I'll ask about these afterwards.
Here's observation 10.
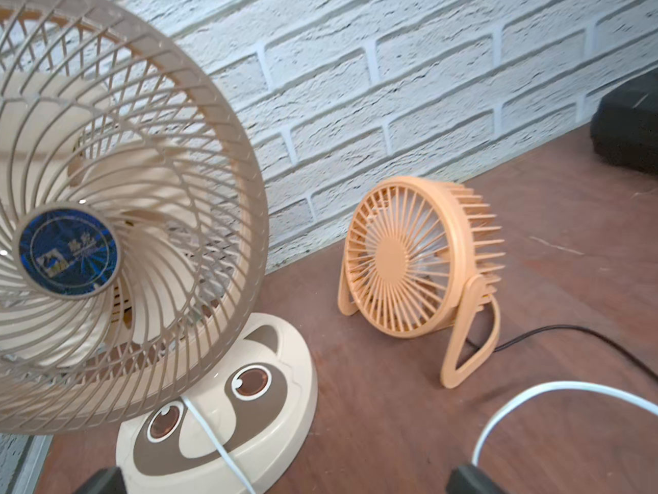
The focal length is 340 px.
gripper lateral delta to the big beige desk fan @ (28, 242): Left 13.6 centimetres
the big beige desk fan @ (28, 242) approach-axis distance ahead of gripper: 10.5 centimetres
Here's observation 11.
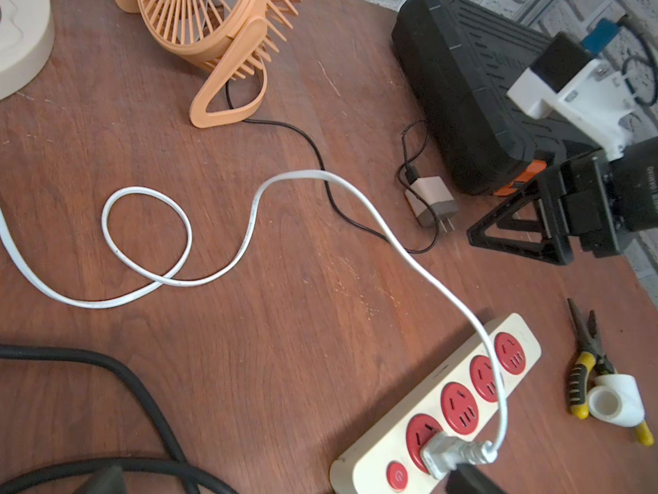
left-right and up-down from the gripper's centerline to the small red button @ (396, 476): Right 6.9 centimetres / down 11.6 centimetres
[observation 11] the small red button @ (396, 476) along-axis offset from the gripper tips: 8.1 centimetres
